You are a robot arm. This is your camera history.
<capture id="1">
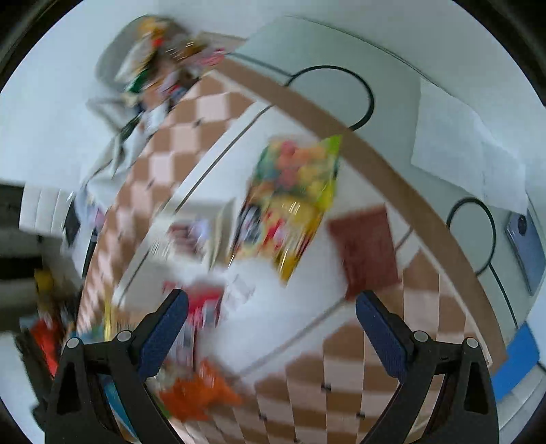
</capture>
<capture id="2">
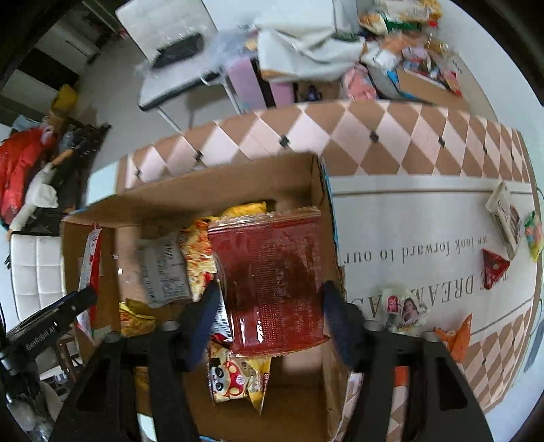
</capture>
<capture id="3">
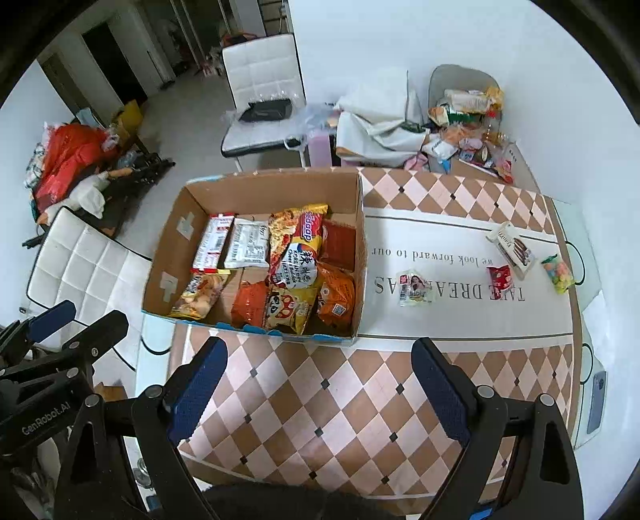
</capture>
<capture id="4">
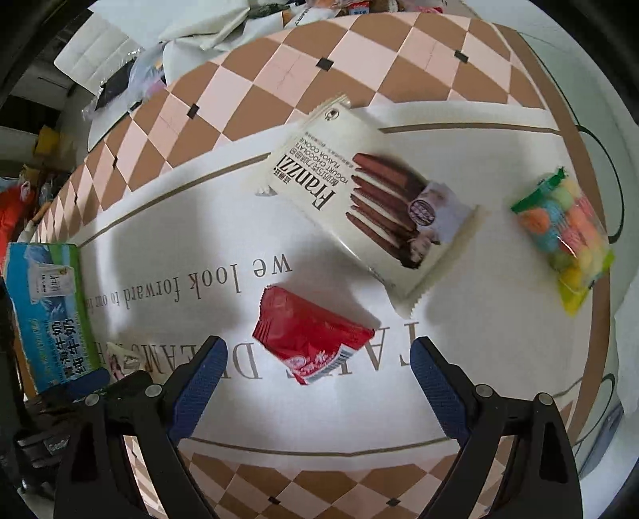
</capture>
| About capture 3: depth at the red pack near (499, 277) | 34.8 centimetres |
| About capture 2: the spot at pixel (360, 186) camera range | 22.4 centimetres |
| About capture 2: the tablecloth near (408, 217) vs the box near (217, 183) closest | the box |
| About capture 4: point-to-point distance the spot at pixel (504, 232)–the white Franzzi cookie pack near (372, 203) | 9.4 centimetres |
